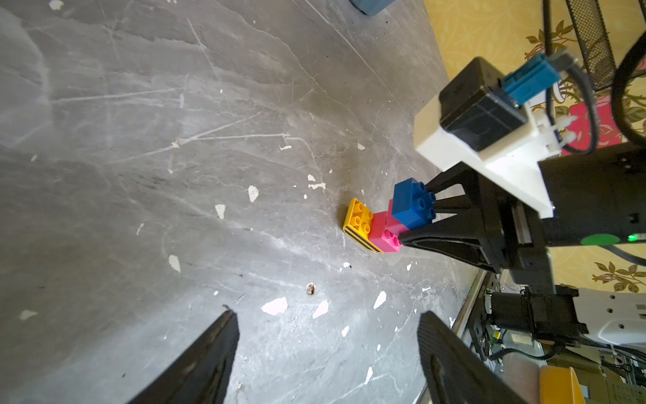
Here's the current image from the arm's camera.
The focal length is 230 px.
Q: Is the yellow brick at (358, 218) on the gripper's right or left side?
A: Right.
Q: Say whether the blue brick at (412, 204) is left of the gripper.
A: No.
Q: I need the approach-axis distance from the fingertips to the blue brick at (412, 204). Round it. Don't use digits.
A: Ten centimetres.
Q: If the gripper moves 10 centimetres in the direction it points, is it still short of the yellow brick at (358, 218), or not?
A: Yes.
